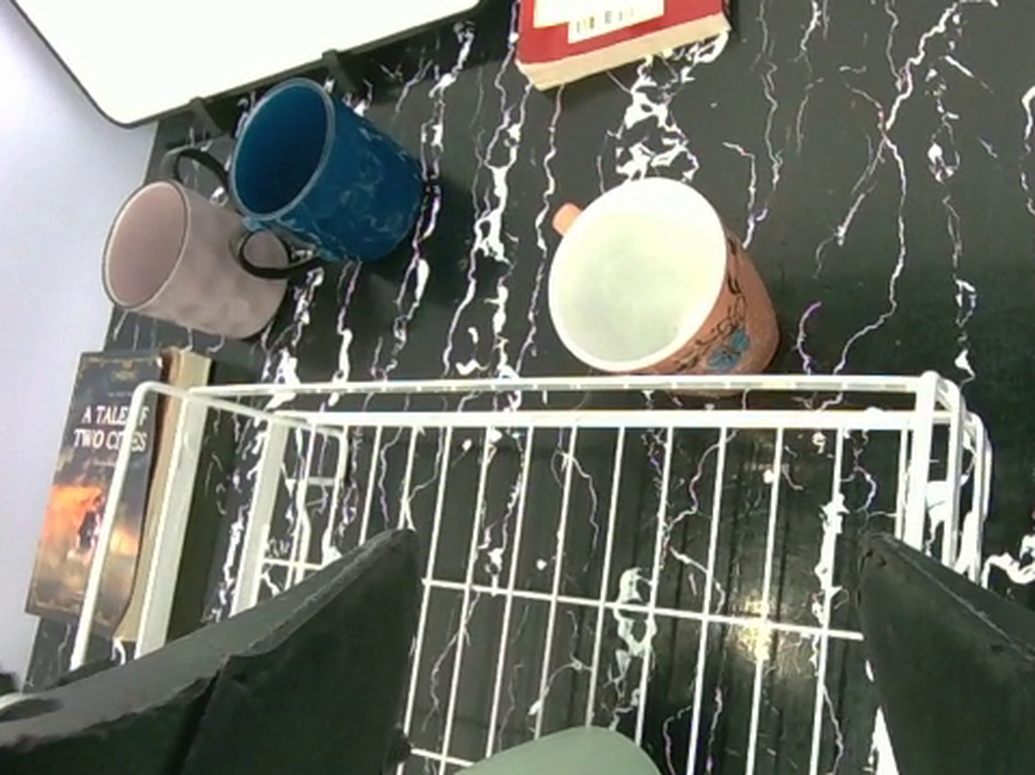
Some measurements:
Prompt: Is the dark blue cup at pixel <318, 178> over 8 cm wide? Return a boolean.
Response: True

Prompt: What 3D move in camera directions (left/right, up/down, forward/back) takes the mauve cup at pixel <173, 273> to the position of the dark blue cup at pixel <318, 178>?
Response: 11 cm right, then 4 cm up, then 4 cm back.

